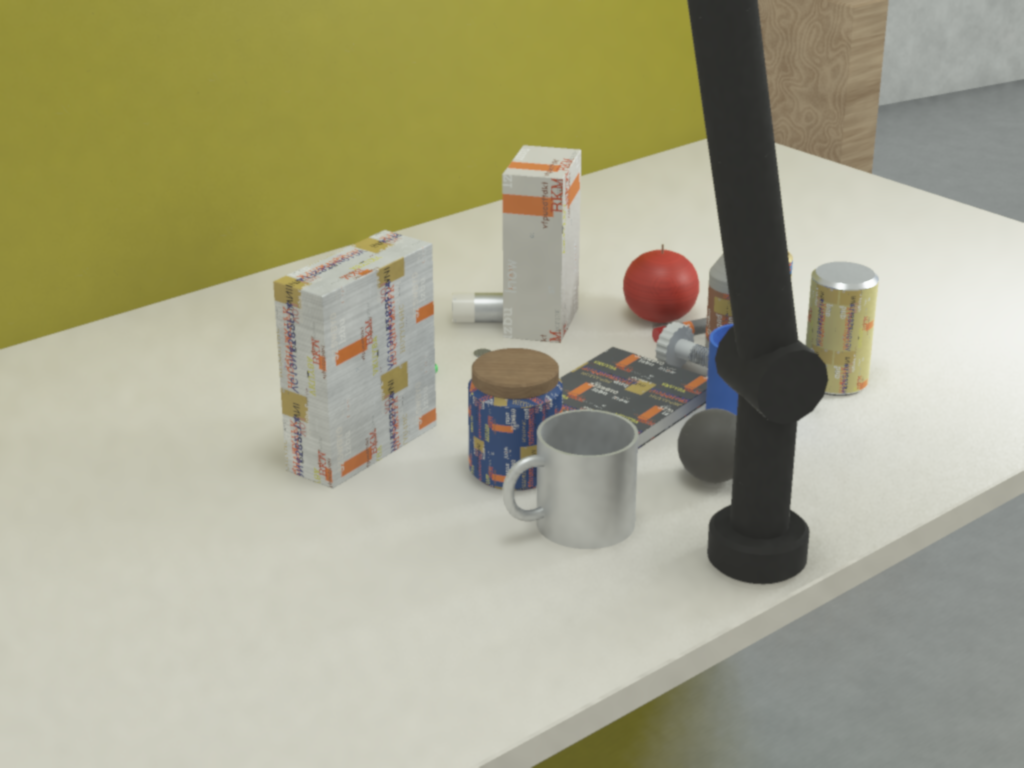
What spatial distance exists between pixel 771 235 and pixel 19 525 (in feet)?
2.30

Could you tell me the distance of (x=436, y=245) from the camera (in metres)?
2.08

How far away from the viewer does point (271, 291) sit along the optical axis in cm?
195.7

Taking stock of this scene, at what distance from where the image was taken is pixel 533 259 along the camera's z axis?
1.79m

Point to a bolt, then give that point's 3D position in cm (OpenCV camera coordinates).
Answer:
(680, 347), at (17.2, -3.7, 175.4)

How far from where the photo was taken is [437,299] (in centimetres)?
193.6

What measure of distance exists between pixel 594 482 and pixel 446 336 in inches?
18.01

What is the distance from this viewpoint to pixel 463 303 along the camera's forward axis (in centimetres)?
185.9

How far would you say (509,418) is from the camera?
4.958 ft

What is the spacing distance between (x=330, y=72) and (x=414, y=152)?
0.17m

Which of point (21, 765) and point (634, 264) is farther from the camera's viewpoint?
point (634, 264)

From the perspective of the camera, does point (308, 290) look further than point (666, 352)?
No

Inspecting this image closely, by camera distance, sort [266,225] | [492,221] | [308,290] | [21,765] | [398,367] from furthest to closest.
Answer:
1. [492,221]
2. [266,225]
3. [398,367]
4. [308,290]
5. [21,765]

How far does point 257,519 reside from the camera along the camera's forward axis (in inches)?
59.30

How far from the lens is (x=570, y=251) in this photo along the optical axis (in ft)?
6.00

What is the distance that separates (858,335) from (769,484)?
13.92 inches

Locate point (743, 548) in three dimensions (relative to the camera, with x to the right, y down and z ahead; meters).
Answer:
(0.189, 0.134, 1.400)

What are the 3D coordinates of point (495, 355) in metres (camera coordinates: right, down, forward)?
(-0.015, -0.026, 1.554)
